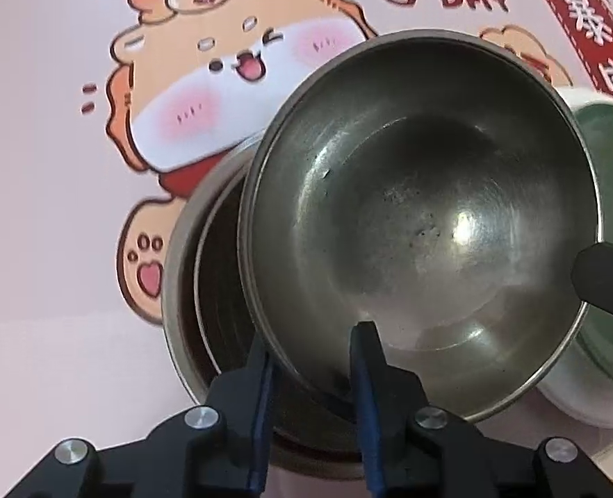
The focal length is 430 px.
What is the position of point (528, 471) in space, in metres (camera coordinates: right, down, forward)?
(0.042, 0.043, 0.066)

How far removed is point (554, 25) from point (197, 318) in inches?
13.85

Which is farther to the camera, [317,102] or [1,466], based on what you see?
[1,466]

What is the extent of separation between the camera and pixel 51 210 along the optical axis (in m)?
0.213

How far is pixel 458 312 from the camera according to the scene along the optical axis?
0.140 m

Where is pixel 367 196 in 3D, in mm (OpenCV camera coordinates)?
(20, -17, 137)

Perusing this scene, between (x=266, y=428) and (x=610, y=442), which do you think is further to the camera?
(x=610, y=442)

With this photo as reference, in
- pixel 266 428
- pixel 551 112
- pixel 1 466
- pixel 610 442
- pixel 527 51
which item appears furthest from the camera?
pixel 527 51

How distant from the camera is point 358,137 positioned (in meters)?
0.131

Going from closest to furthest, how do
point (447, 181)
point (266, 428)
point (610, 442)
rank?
point (266, 428) → point (447, 181) → point (610, 442)

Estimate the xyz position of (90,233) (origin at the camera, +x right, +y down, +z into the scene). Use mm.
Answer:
(-118, -8, 213)

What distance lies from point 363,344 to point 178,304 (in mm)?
82

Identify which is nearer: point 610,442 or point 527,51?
point 610,442

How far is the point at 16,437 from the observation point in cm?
18.4

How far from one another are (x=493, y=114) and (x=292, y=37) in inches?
6.77

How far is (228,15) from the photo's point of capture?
0.822 feet

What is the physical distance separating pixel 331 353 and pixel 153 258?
0.416ft

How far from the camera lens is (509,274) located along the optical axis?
136 millimetres

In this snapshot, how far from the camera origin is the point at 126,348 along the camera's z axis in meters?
0.202

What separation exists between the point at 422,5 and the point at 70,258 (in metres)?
0.287

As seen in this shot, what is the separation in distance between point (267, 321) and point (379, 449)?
0.046 meters

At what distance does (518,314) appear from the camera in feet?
0.438

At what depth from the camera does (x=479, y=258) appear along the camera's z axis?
0.139m
